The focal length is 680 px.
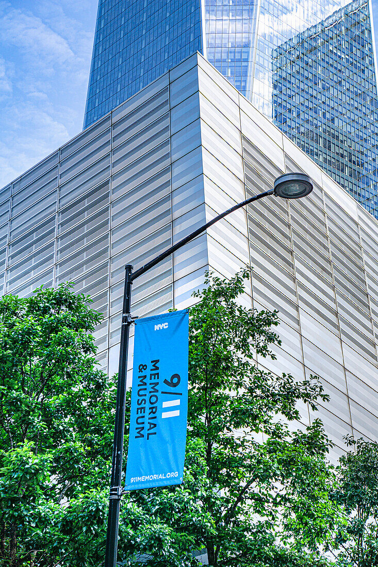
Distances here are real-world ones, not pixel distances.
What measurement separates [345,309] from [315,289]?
152 inches

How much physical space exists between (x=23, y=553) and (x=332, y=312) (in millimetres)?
29394

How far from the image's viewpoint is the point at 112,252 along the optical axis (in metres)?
37.5

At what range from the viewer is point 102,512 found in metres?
13.3

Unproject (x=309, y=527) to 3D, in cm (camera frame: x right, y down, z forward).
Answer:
(293, 591, 1648)

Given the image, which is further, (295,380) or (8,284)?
(8,284)

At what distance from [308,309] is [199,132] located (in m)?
11.7

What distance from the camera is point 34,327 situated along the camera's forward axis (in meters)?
17.8

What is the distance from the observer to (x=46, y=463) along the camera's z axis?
571 inches

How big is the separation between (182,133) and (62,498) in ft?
77.2

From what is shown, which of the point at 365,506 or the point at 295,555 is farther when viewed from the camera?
the point at 365,506

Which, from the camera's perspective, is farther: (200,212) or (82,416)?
(200,212)

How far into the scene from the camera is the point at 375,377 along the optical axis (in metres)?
43.5

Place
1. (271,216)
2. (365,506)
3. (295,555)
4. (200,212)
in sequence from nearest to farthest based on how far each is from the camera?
(295,555) → (365,506) → (200,212) → (271,216)

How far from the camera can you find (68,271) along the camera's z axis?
4056cm

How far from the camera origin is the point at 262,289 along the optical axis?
34375 millimetres

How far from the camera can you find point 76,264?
3991 cm

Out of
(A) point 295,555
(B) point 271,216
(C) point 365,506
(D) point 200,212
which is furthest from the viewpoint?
(B) point 271,216

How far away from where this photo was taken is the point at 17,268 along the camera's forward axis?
146 ft

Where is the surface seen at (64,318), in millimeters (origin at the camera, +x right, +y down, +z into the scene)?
(-3447, 980, 18859)

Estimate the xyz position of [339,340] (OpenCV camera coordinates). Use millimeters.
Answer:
(9004, 3438, 40656)

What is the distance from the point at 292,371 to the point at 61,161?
2153 cm

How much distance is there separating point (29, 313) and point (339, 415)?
2251cm
